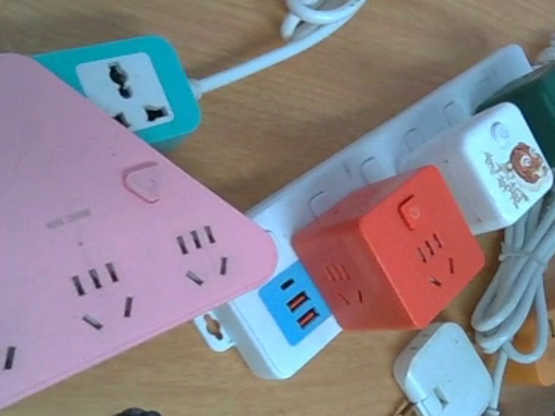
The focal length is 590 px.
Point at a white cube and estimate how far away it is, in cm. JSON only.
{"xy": [497, 165], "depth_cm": 30.9}
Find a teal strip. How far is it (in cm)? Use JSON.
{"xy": [102, 84], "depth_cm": 25.5}
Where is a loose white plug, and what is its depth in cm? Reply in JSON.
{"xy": [443, 382], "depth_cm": 36.0}
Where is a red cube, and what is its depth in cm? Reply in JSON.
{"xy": [394, 246], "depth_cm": 25.9}
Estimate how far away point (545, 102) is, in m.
0.349
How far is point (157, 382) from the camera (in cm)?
27.8
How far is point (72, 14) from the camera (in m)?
0.281
